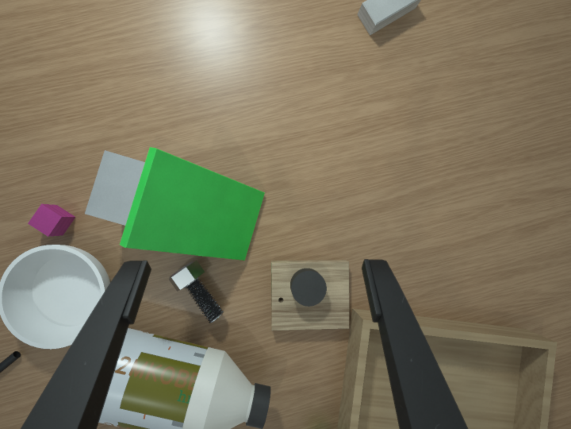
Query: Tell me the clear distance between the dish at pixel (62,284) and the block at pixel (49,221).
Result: around 0.7 cm
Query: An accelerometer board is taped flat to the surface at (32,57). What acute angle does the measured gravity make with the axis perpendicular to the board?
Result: around 0°
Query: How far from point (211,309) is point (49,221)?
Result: around 15.2 cm
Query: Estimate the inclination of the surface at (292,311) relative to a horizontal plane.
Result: around 0°
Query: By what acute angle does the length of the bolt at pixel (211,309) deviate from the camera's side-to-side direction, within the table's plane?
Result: around 55°
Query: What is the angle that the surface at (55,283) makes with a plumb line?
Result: around 90°
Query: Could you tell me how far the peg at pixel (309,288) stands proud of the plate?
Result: around 1.5 cm
